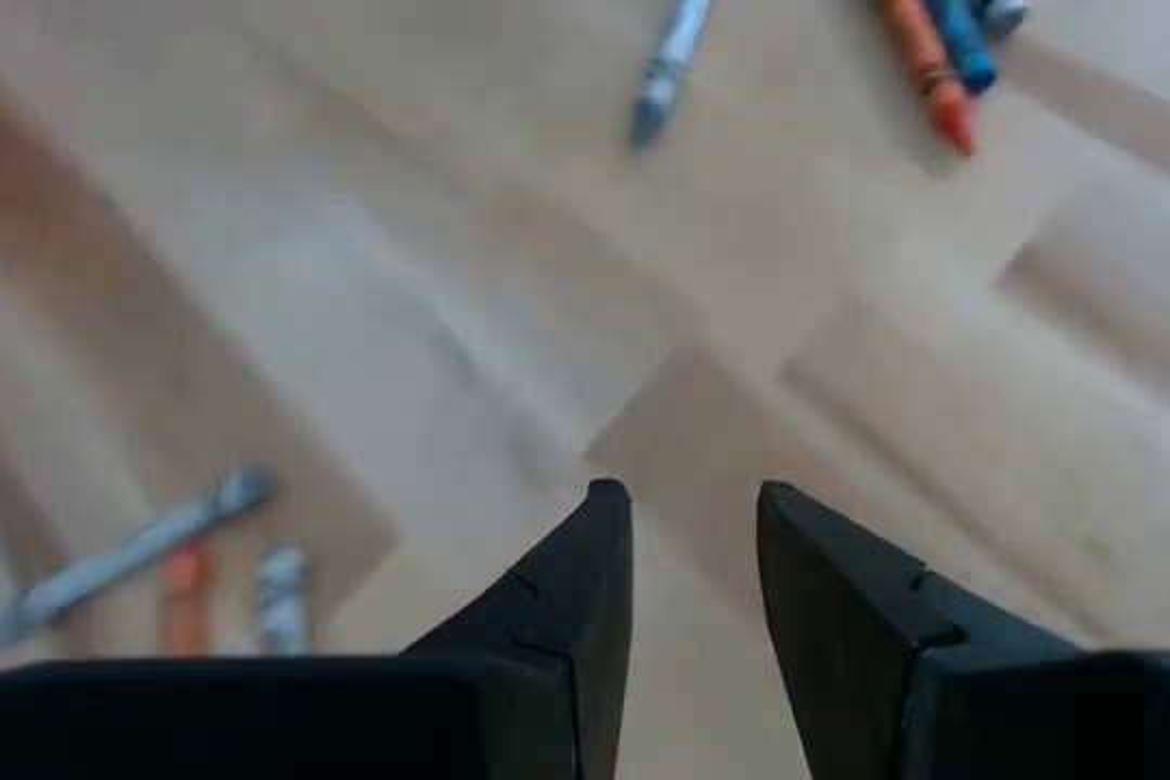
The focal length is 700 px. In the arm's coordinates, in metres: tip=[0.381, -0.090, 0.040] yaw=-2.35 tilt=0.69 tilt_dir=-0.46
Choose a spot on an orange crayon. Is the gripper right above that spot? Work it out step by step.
Orange crayon: at (950, 109)
Spot straight below the gripper: (739, 536)
Offset right in the picture ≈ 0.053 m
Offset up in the picture ≈ 0.096 m
Picture right, in the arm's axes = (cos(yaw), sin(yaw)) = (cos(-2.35), sin(-2.35)) = (-0.703, -0.711)
Picture up, in the arm's axes = (-sin(yaw), cos(yaw)) = (0.711, -0.703)
Move = offset right × picture right + offset up × picture up = 0.053 × (-0.703, -0.711) + 0.096 × (0.711, -0.703) = (0.031, -0.105) m
Target = tip + move = (0.381, -0.090) + (0.031, -0.105) = (0.412, -0.195) m
Length of the move = √(0.031² + (-0.105)²) = 0.109 m
Lined up (within 0.02 m)? 0.109 ≥ 0.02, so no
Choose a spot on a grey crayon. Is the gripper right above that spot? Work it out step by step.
Grey crayon: at (245, 488)
Spot straight below the gripper: (739, 536)
Offset right in the picture ≈ -0.122 m
Offset up in the picture ≈ 0.012 m
Picture right, in the arm's axes = (cos(yaw), sin(yaw)) = (cos(-2.35), sin(-2.35)) = (-0.703, -0.711)
Picture up, in the arm's axes = (-sin(yaw), cos(yaw)) = (0.711, -0.703)
Move = offset right × picture right + offset up × picture up = -0.122 × (-0.703, -0.711) + 0.012 × (0.711, -0.703) = (0.094, 0.078) m
Target = tip + move = (0.381, -0.090) + (0.094, 0.078) = (0.475, -0.012) m
Length of the move = √(0.094² + 0.078²) = 0.122 m
Lined up (within 0.02 m)? 0.122 ≥ 0.02, so no
